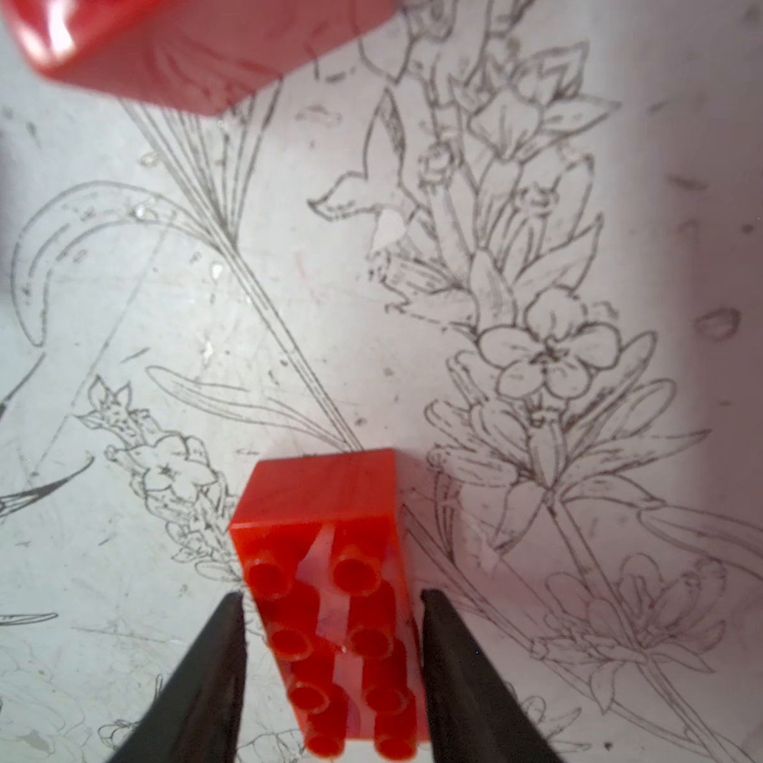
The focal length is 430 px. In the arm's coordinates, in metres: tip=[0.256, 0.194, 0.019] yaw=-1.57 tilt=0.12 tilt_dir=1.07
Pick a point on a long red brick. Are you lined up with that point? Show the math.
Long red brick: at (320, 502)
Spot straight below the gripper: (334, 619)
Gap right in the image ≈ -0.003 m
Gap up in the image ≈ 0.032 m
Image right, in the arm's axes = (cos(yaw), sin(yaw)) = (cos(-1.57), sin(-1.57)) = (0.001, -1.000)
Image up, in the arm's axes = (-sin(yaw), cos(yaw)) = (1.000, 0.001)
Move = gap right * image right + gap up * image up = -0.003 * (0.001, -1.000) + 0.032 * (1.000, 0.001) = (0.032, 0.003) m
Target = tip + move = (0.256, 0.194) + (0.032, 0.003) = (0.288, 0.197) m
Length of the move = sqrt(0.032^2 + 0.003^2) = 0.032 m
Lined up (within 0.02 m)? 0.032 >= 0.02, so no
